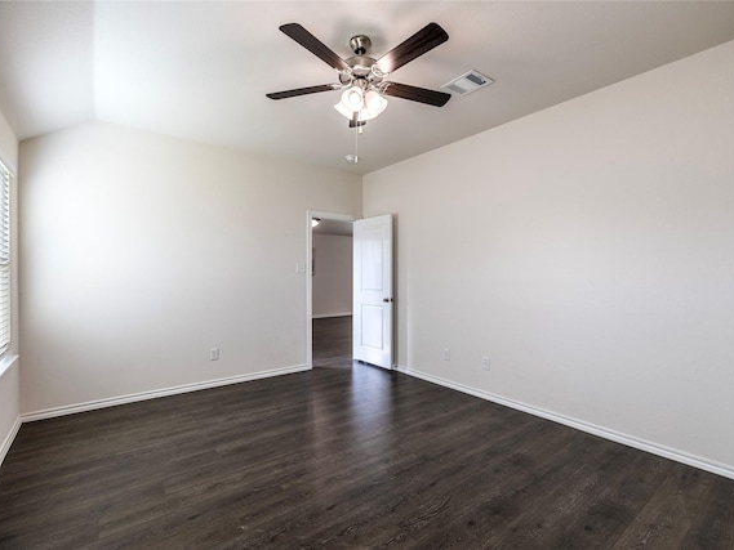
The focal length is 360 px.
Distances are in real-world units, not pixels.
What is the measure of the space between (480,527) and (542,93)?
2984 mm

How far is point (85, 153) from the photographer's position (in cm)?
336

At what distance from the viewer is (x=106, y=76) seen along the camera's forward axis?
2.57 meters

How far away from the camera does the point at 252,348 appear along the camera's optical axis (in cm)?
429

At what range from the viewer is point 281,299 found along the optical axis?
177 inches

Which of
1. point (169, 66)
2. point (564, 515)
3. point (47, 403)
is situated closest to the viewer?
point (564, 515)

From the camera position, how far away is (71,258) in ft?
10.8

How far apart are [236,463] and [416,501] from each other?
1225mm

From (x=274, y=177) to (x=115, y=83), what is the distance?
6.25ft

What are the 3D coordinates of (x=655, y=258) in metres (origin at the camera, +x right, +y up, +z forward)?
(2.02, 0.12, 2.48)

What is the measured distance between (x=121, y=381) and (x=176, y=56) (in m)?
2.92

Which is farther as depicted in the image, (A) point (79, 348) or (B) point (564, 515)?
(A) point (79, 348)

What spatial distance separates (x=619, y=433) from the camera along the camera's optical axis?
265cm

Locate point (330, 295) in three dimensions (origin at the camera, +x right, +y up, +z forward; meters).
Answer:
(-0.98, -0.57, 10.05)

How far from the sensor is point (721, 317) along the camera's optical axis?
222cm

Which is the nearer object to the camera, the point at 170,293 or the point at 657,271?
the point at 657,271

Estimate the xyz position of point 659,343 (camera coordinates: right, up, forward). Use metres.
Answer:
(2.04, -0.48, 2.46)

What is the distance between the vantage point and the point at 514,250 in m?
3.37

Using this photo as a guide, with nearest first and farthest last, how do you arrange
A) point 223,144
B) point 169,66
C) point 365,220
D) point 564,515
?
point 564,515 < point 169,66 < point 223,144 < point 365,220

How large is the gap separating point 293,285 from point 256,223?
0.87 m

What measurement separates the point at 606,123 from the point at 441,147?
66.2 inches

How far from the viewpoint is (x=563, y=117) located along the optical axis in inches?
117
